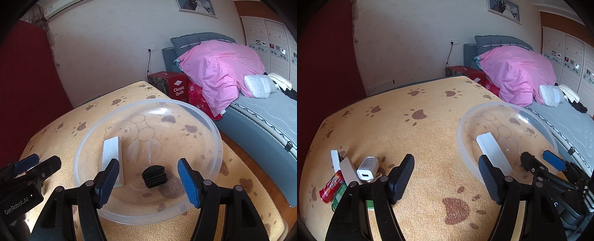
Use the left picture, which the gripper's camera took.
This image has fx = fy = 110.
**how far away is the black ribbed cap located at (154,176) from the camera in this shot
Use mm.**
126 millimetres

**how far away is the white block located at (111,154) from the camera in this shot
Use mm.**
171 millimetres

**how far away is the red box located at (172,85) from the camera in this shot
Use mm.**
1203 millimetres

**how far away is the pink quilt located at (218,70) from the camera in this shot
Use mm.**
767 millimetres

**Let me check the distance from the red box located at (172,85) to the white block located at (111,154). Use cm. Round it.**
121 centimetres

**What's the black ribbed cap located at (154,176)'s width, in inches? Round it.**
1 inch

